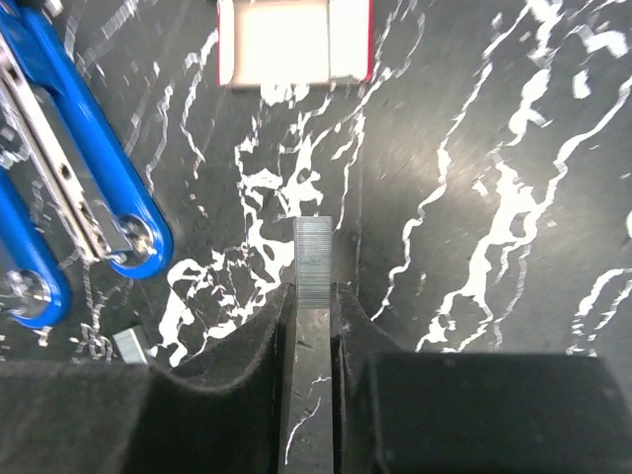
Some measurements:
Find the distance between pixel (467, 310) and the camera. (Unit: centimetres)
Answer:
20.5 centimeters
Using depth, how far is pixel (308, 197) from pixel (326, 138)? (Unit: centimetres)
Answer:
3.0 centimeters
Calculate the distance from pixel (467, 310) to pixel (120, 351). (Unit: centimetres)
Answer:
18.5 centimeters
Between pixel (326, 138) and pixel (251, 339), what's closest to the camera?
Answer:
pixel (251, 339)
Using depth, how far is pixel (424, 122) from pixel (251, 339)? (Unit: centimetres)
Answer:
14.9 centimeters
